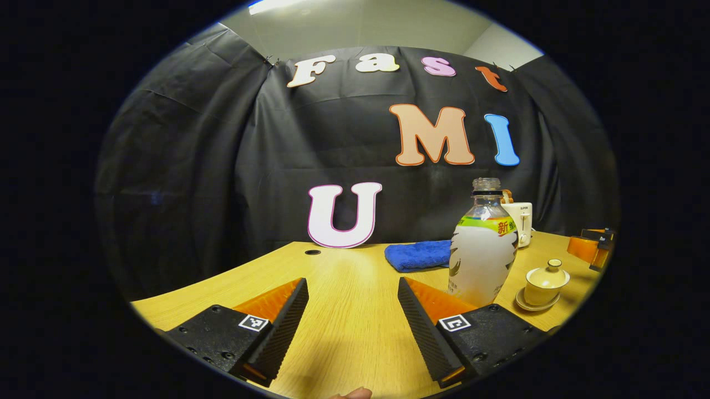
- i need the depth for point (410, 287)
Report lengths in millimetres.
- 119mm
- How far away from the viewer does point (237, 292) sit? Report lengths in millimetres.
- 223mm
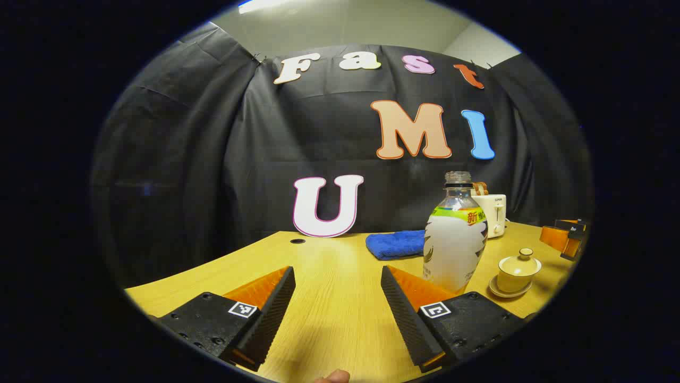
- i need the depth for point (291, 260)
Report lengths in millimetres.
- 367mm
- How far away from the viewer does point (256, 225) sit? Report lengths in millimetres.
- 697mm
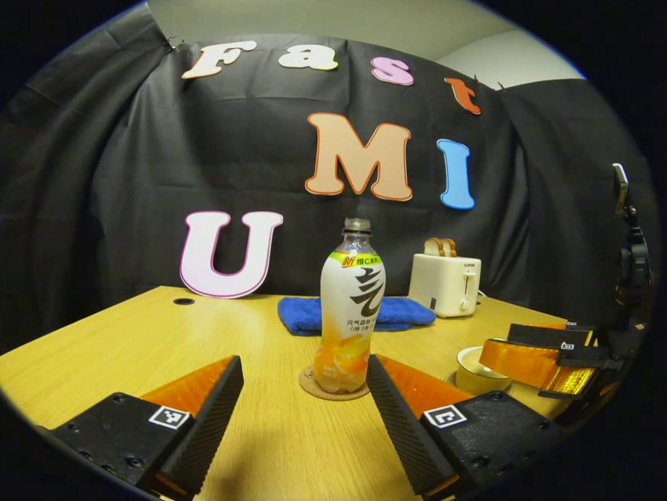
- i need the depth for point (314, 172)
Report lengths in millimetres.
- 689mm
- How far away from the viewer does point (293, 370) sit? Report lengths in millimetres.
- 256mm
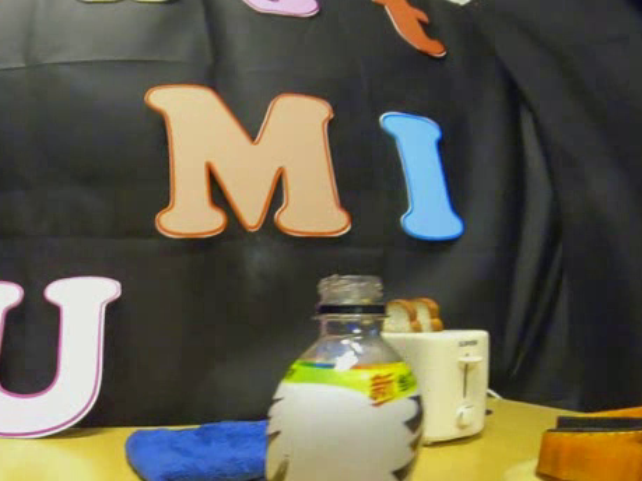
- i need the depth for point (146, 284)
Report lengths in millimetres.
- 653mm
- How far away from the viewer does point (130, 344) sit? Report lengths in millimetres.
- 619mm
